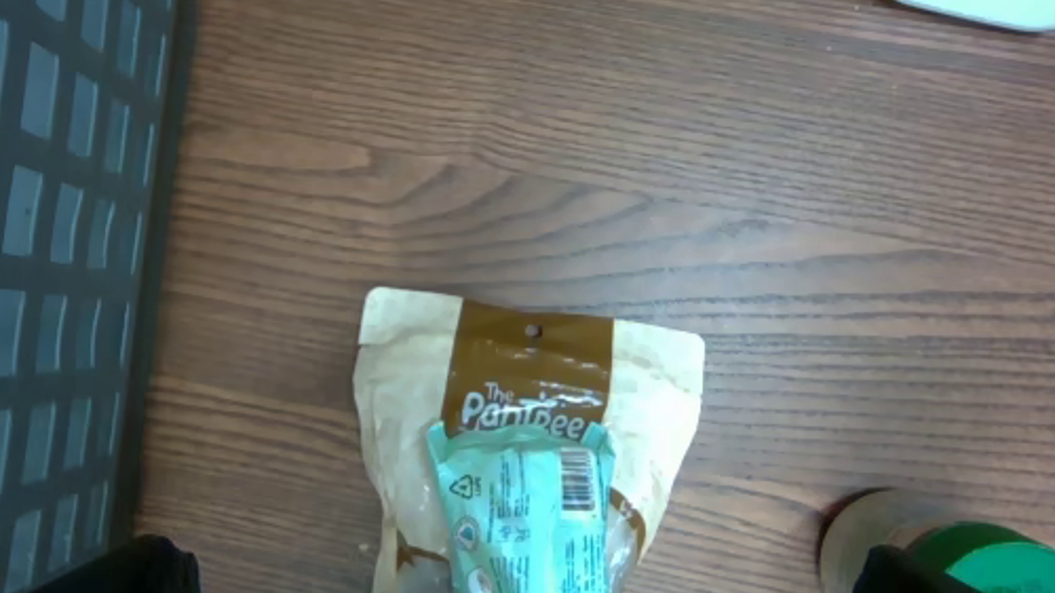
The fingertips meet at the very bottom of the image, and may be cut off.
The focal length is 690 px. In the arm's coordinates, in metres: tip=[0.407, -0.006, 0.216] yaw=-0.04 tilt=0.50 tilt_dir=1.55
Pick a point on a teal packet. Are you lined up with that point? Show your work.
Teal packet: pixel (522, 477)
Spot straight below the gripper: (517, 437)
Offset right in the picture ≈ 0.002 m
Offset up in the picture ≈ -0.014 m
Picture right, in the arm's axes = (cos(yaw), sin(yaw)) = (cos(-0.04), sin(-0.04)) = (0.999, -0.040)
Picture up, in the arm's axes = (-sin(yaw), cos(yaw)) = (0.040, 0.999)
Move = offset right × picture right + offset up × picture up = 0.002 × (0.999, -0.040) + (-0.014) × (0.040, 0.999) = (0.001, -0.014) m
Goal = tip + move = (0.407, -0.006) + (0.001, -0.014) = (0.408, -0.020) m
Length of the move = √(0.001² + (-0.014)²) = 0.014 m
Lined up (within 0.02 m)? 0.014 < 0.02, so yes
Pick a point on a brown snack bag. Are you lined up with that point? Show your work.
Brown snack bag: pixel (475, 366)
Spot straight below the gripper: (517, 437)
Offset right in the picture ≈ -0.018 m
Offset up in the picture ≈ 0.028 m
Picture right, in the arm's axes = (cos(yaw), sin(yaw)) = (cos(-0.04), sin(-0.04)) = (0.999, -0.040)
Picture up, in the arm's axes = (-sin(yaw), cos(yaw)) = (0.040, 0.999)
Move = offset right × picture right + offset up × picture up = -0.018 × (0.999, -0.040) + 0.028 × (0.040, 0.999) = (-0.017, 0.029) m
Goal = tip + move = (0.407, -0.006) + (-0.017, 0.029) = (0.390, 0.023) m
Length of the move = √((-0.017)² + 0.029²) = 0.034 m
Lined up (within 0.02 m)? 0.034 ≥ 0.02, so no
